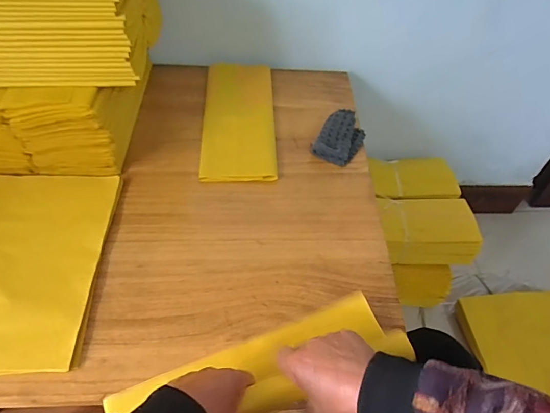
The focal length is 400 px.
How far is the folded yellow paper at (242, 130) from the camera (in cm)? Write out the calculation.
Edge pixels: (238, 64), (238, 181)
Actual size ≈ 21.0 cm
Size in the image = 181 - 64 = 117 px
Distance from the camera = focal length * actual size / size in the image = 400 * 21.0 / 117 = 71.8 cm
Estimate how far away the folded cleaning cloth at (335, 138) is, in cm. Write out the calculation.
Edge pixels: (354, 111), (326, 161)
Actual size ≈ 10.0 cm
Size in the image = sqrt((354 - 326)^2 + (161 - 111)^2) = 57 px
Distance from the camera = focal length * actual size / size in the image = 400 * 10.0 / 57 = 70.2 cm
